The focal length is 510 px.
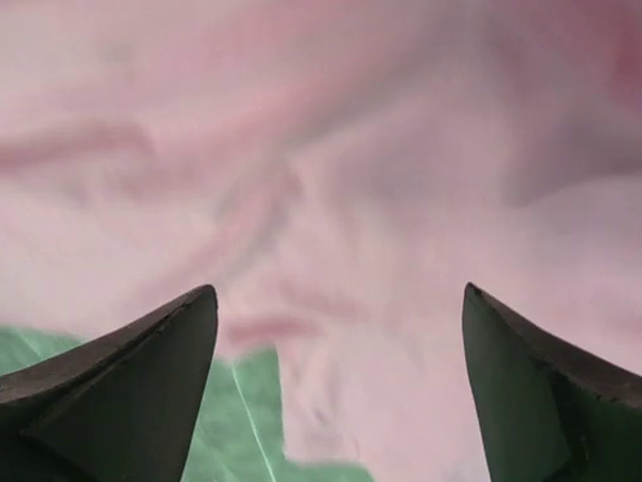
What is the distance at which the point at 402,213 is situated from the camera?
0.184 metres

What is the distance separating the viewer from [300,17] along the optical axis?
5.88 inches

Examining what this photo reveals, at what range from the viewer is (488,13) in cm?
13.3

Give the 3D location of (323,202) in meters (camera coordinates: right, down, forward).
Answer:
(0.001, -0.015, 0.191)

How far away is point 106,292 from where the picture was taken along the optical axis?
270 millimetres

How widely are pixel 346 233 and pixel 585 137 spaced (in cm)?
9.0

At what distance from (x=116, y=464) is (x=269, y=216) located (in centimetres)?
12.3

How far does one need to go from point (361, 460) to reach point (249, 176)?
0.204 metres

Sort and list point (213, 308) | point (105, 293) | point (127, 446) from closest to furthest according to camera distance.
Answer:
1. point (127, 446)
2. point (213, 308)
3. point (105, 293)

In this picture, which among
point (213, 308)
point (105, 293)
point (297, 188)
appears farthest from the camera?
point (105, 293)

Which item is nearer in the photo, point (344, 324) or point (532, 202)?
point (532, 202)

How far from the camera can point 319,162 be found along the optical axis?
18.0 centimetres

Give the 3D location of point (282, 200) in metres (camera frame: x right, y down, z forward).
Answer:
(-0.015, -0.015, 0.196)

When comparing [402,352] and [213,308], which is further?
[402,352]

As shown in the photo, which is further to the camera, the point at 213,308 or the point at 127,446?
the point at 213,308

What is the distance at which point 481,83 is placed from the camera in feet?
0.477

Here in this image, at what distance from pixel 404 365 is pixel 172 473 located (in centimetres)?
14.2

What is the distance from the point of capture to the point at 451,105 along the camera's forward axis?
0.153 meters

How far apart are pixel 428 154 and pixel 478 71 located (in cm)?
3.2

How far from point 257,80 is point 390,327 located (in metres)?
0.119

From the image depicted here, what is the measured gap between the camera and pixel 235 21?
0.512 feet

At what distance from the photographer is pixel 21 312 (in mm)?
308

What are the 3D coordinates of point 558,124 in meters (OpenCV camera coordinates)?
(0.071, -0.035, 0.146)
